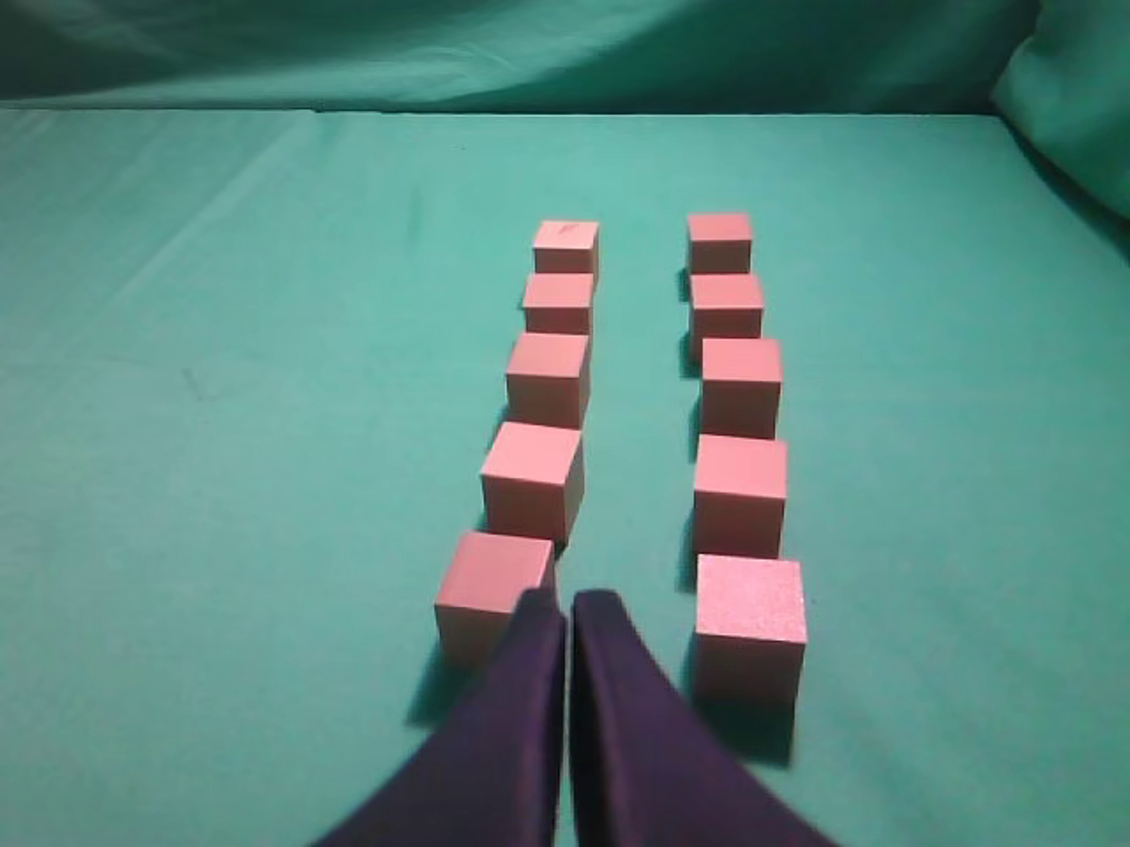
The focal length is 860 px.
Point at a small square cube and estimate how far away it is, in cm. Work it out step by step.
Location: (738, 366)
Endpoints: (701, 389), (781, 389)
Span in pixels = 781 - 701 = 80 px
Real span ~ 3.0 cm
Distance from the camera = focal length * real span / span in pixels = 860 * 3.0 / 80 = 32.2 cm
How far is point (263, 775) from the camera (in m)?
0.24
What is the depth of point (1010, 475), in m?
0.33
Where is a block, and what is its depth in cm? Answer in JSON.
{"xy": [535, 463], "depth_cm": 30.3}
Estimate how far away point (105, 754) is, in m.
0.24
